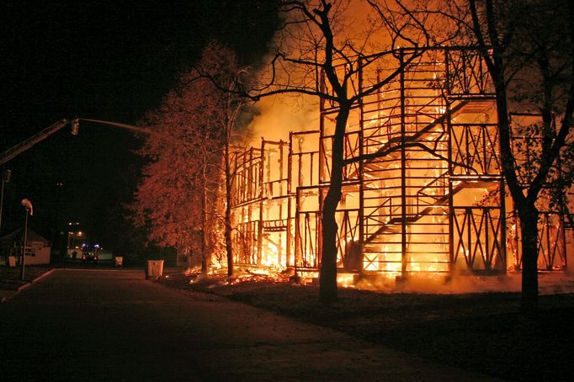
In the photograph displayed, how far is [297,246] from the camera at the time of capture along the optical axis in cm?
2183

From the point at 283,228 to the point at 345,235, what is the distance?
719 centimetres

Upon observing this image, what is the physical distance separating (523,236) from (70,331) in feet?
29.8

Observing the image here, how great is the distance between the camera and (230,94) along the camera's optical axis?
2508 centimetres

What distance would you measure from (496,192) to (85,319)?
9666 millimetres

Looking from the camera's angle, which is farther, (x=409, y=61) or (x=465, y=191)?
(x=465, y=191)

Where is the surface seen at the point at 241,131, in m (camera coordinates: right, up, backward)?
(-3.14, 4.06, -34.34)

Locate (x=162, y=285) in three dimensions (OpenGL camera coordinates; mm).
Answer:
(-6334, -4799, -25422)

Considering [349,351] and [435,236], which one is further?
[435,236]

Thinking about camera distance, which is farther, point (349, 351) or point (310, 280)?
point (310, 280)

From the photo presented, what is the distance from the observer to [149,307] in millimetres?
14641

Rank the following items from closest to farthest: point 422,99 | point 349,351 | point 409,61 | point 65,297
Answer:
point 349,351, point 409,61, point 65,297, point 422,99

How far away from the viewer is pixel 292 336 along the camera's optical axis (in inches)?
380

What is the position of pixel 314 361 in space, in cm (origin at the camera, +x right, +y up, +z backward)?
(41, -253, -745)

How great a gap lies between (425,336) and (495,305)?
410 cm

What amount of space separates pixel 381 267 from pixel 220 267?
14.5 meters

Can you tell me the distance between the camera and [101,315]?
40.7ft

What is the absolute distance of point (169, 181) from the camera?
26.5 m

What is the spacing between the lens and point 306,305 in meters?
14.1

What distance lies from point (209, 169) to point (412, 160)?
13.1 m

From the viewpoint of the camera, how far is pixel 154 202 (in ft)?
88.4

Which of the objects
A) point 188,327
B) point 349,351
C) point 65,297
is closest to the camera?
point 349,351

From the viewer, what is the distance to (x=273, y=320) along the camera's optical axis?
12.1 m
